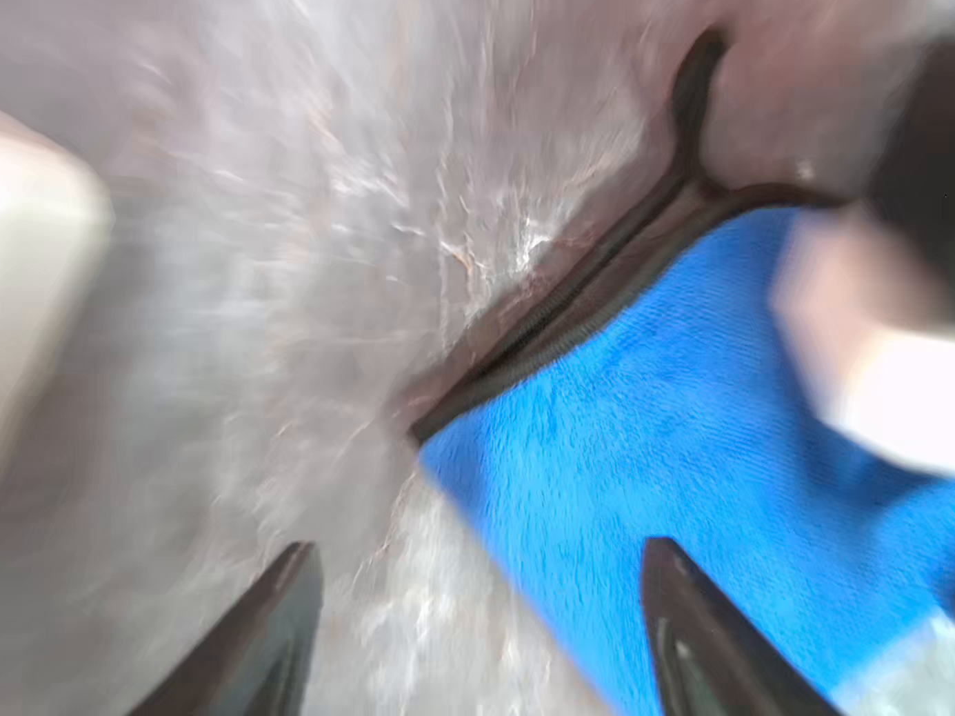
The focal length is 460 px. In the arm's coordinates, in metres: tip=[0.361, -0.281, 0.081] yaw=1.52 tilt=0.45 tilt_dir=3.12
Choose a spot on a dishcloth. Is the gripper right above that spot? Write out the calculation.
Dishcloth: pixel (649, 424)
Spot straight below the gripper: (484, 443)
Error right in the picture ≈ 0.059 m
Error up in the picture ≈ 0.006 m
Picture right, in the arm's axes = (cos(yaw), sin(yaw)) = (cos(1.52), sin(1.52)) = (0.051, 0.999)
Picture up, in the arm's axes = (-sin(yaw), cos(yaw)) = (-0.999, 0.051)
Move = error right × picture right + error up × picture up = 0.059 × (0.051, 0.999) + 0.006 × (-0.999, 0.051) = (-0.003, 0.059) m
New position = tip + move = (0.361, -0.281) + (-0.003, 0.059) = (0.358, -0.222) m
Length of the move = √((-0.003)² + 0.059²) = 0.059 m
Lined up (within 0.02 m)? 0.059 ≥ 0.02, so no
